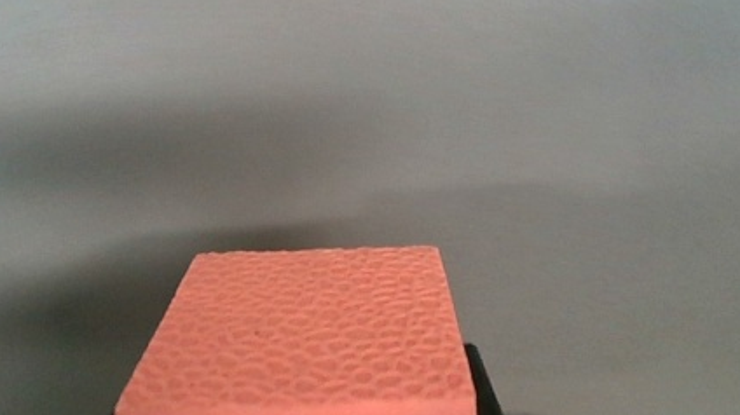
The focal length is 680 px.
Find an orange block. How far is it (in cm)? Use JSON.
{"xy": [297, 401], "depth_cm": 11.6}
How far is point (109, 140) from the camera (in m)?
0.235
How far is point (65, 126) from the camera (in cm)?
23.3
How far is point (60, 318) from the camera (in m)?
0.245
